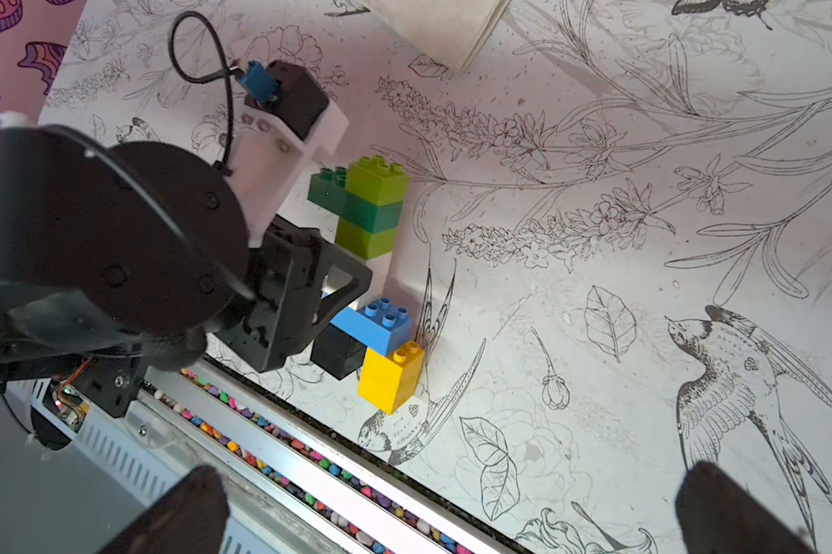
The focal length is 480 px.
Input: is the yellow leg at (389, 379) left of the jaws
[A] No
[B] Yes
Output: B
Input: How far ahead, along the approach direction, is the black leg at (336, 354) from the gripper fingers?
[A] 22.5 centimetres
[B] 15.3 centimetres
Output: A
Input: my fingertips and the giraffe at (368, 218): how far apart?
[A] 26.9 centimetres
[B] 16.0 centimetres
Output: A
Input: What is the projected distance from the fingertips to the yellow leg at (389, 379) along the approach direction?
[A] 20.2 centimetres
[B] 10.0 centimetres
[C] 40.7 centimetres
[D] 5.0 centimetres
Output: A
